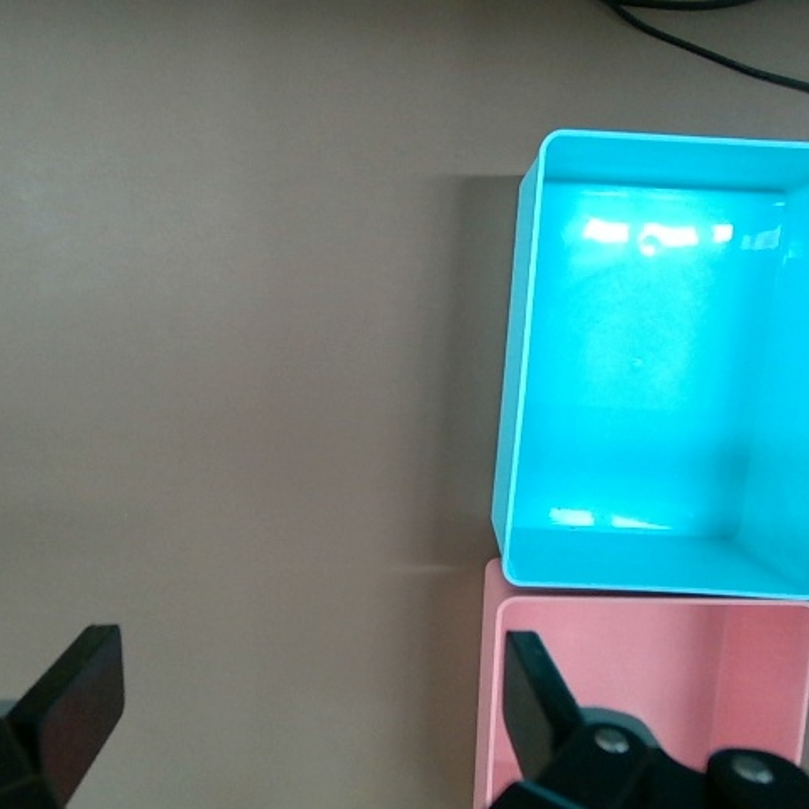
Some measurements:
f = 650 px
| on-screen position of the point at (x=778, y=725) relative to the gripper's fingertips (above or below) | below |
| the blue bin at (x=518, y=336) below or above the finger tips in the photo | above |
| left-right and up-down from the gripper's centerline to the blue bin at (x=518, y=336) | 5.0 inches right and 2.9 inches up |
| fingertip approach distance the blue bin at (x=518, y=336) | 12.6 inches |
